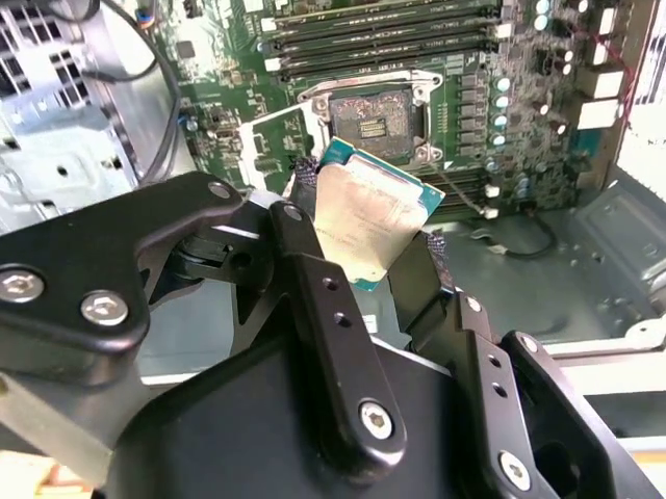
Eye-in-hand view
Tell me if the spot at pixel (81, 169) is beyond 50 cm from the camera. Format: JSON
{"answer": false}

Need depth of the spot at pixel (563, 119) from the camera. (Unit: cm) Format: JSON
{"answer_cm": 29.7}

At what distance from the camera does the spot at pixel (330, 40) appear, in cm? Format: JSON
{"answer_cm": 27.1}

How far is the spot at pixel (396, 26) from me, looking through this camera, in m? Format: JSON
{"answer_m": 0.266}

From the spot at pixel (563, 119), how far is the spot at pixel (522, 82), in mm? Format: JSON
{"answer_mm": 43}

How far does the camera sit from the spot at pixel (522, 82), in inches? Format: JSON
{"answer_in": 11.3}

